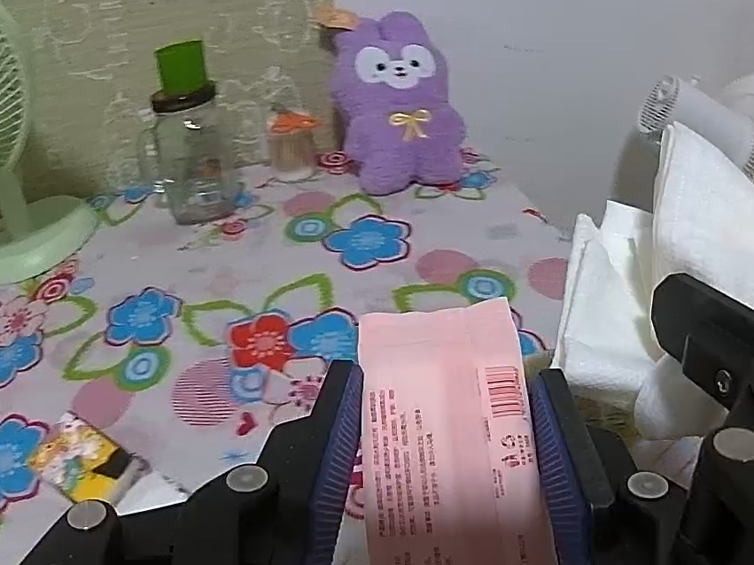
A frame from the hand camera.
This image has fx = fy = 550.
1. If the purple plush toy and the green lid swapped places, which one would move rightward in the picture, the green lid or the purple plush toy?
The green lid
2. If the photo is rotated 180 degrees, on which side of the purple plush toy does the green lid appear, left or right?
Right
